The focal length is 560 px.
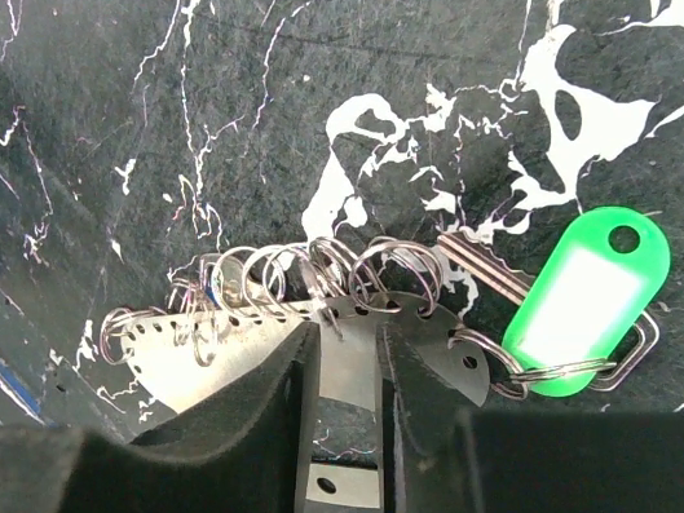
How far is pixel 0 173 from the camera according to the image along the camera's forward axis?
245 mm

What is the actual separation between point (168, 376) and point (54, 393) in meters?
0.123

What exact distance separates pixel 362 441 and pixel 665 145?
12.7 cm

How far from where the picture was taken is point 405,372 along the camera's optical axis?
0.104 m

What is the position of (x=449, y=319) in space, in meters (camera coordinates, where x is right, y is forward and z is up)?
(0.028, 0.143, -0.016)

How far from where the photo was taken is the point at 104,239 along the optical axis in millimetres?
220

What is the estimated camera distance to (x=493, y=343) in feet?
0.458

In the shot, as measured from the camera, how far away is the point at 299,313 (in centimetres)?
17.3

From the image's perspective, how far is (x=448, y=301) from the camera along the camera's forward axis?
14.4 cm

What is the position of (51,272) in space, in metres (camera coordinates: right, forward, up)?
(-0.128, 0.254, -0.007)

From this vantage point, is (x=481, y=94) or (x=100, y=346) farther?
(x=100, y=346)

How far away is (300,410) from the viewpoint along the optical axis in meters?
0.122

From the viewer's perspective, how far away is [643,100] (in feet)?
0.335

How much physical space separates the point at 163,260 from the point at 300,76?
9.5 cm

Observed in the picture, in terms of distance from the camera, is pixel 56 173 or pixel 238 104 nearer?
pixel 238 104

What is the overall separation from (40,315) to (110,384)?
0.165ft

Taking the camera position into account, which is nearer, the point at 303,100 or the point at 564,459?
the point at 564,459

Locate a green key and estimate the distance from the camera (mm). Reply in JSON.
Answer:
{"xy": [585, 301], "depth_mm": 118}
